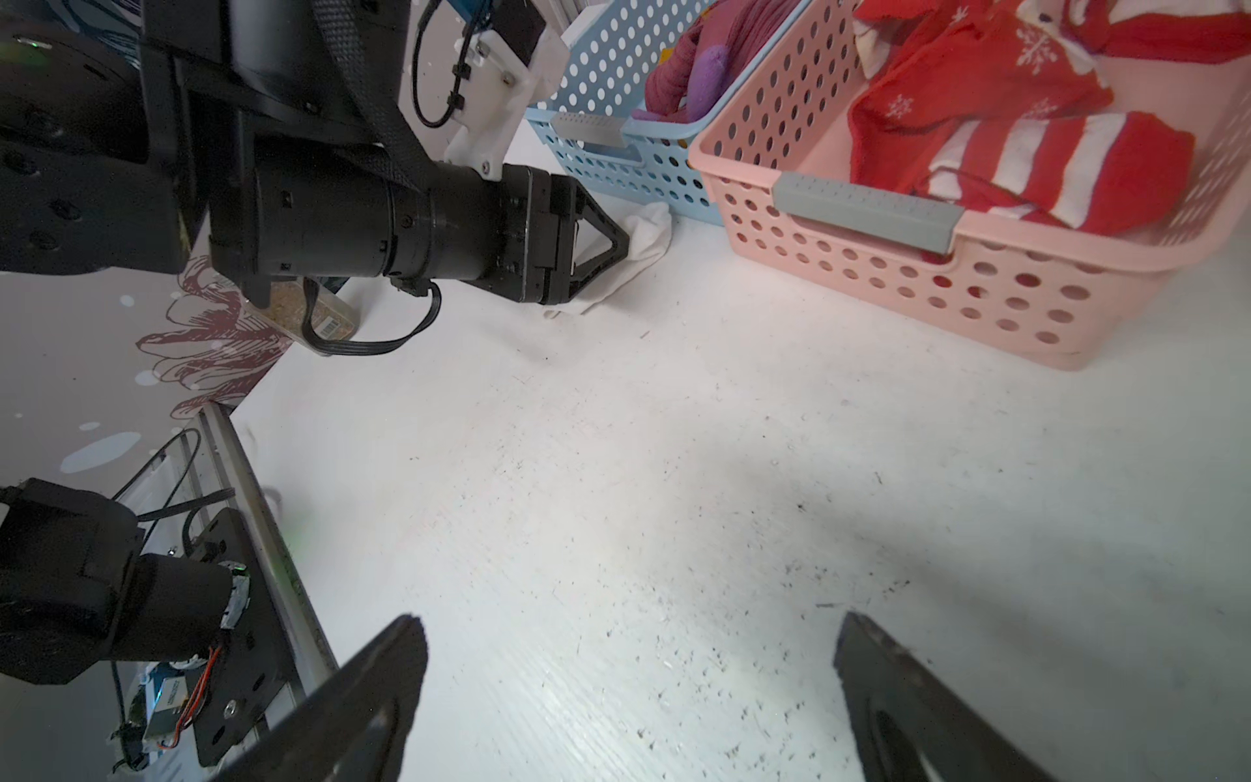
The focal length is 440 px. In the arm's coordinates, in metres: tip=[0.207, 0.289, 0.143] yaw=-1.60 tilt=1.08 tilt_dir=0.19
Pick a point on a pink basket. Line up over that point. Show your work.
Pink basket: pixel (1036, 289)
Where the gripper would land: (739, 668)
Gap right in the picture: about 0.144 m
Gap up in the picture: about 0.119 m
Picture right, in the arm's axes = (cos(yaw), sin(yaw)) = (cos(-1.60), sin(-1.60)) = (-0.029, -1.000)
Picture up, in the arm's axes = (-sin(yaw), cos(yaw)) = (1.000, -0.029)
Move = gap right * picture right + gap up * picture up = 0.144 * (-0.029, -1.000) + 0.119 * (1.000, -0.029) = (0.115, -0.147) m
Goal = tip + move = (0.207, 0.289) + (0.115, -0.147) = (0.322, 0.142) m
Distance to move = sqrt(0.115^2 + (-0.147)^2) = 0.187 m
Already lined up (within 0.02 m)? 0.187 >= 0.02, so no
